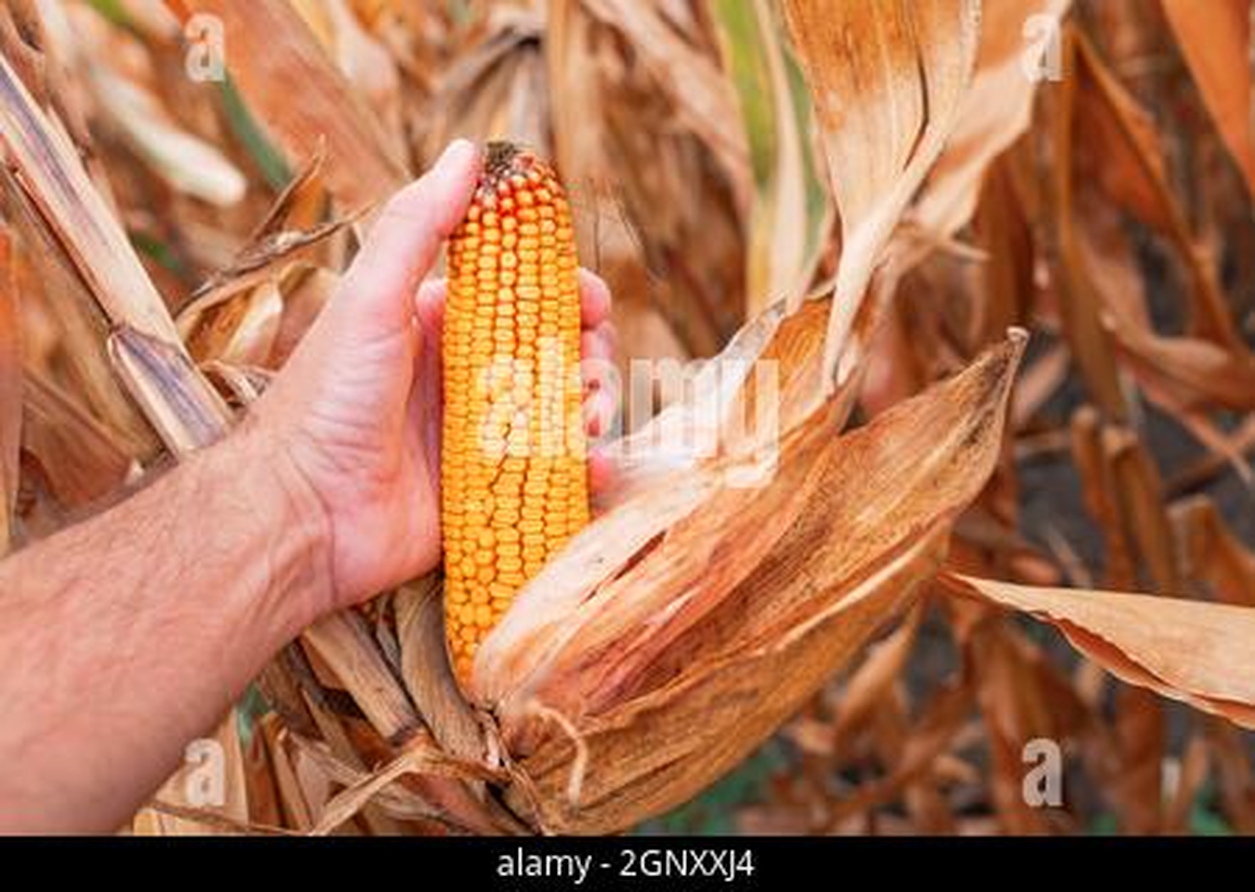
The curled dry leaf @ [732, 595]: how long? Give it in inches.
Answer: Roughly 9.1 in at its longest.
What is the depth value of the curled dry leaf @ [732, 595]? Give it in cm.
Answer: About 100.8 cm.
